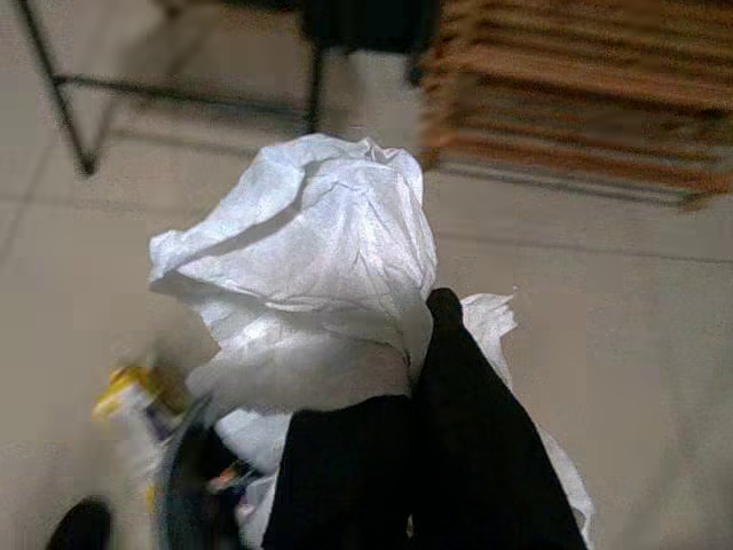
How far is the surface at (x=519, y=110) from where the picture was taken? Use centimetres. 88.7 centimetres
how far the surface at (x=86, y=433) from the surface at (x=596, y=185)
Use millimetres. 952 millimetres
